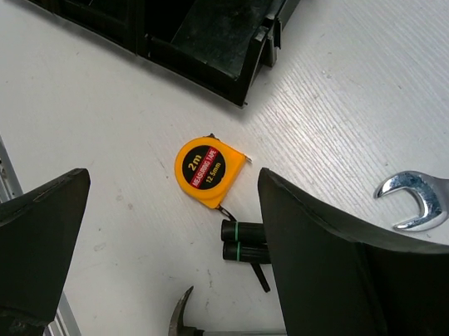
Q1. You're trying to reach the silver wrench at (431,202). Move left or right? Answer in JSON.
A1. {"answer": "right"}

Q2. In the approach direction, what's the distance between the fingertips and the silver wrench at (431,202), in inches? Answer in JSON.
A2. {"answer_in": 1.7}

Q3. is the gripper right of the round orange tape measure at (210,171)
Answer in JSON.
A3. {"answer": false}

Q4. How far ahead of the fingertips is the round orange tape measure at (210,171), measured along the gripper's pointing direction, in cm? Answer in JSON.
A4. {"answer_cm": 8.1}

